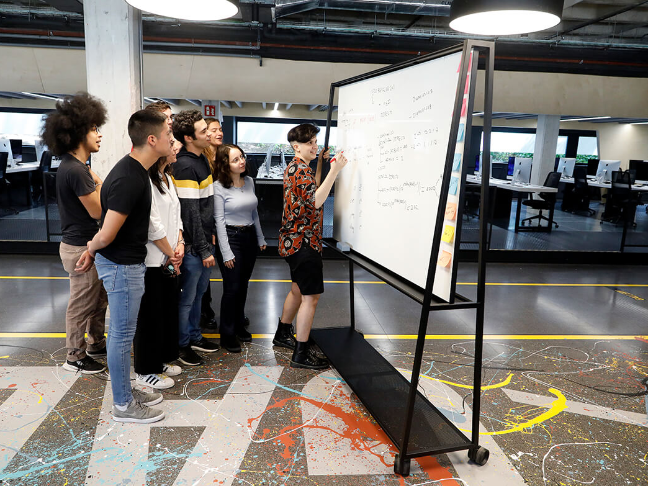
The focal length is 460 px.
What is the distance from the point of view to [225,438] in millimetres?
2364

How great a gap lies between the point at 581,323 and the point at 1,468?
4.47m

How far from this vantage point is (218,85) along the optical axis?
6.80m

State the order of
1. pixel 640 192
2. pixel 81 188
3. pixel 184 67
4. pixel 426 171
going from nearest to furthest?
pixel 426 171 < pixel 81 188 < pixel 184 67 < pixel 640 192

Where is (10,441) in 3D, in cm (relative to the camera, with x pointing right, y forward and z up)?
(-157, 225, -99)

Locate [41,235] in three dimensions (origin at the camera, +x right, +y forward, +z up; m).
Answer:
(-3.94, 6.31, 0.10)

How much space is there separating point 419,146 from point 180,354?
6.93ft

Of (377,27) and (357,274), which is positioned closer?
(357,274)

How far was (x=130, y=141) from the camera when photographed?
12.6 ft

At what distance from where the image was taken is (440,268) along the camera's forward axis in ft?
6.92

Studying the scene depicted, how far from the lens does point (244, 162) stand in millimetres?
3141

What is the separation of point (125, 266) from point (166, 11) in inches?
54.2

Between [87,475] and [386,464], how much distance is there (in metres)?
1.38

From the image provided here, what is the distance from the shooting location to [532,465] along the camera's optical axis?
2289 mm

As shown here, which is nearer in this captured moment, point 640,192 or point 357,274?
point 357,274

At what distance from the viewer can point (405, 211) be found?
237cm

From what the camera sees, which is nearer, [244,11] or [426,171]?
[426,171]

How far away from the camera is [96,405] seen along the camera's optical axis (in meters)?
2.60

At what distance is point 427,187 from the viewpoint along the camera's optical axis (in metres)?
2.15

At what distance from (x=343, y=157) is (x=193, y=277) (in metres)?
1.26

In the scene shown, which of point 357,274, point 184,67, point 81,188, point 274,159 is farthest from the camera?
point 274,159

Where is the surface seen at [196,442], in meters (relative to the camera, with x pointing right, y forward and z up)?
(-0.65, 2.33, -1.02)

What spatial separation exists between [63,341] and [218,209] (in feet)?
5.33
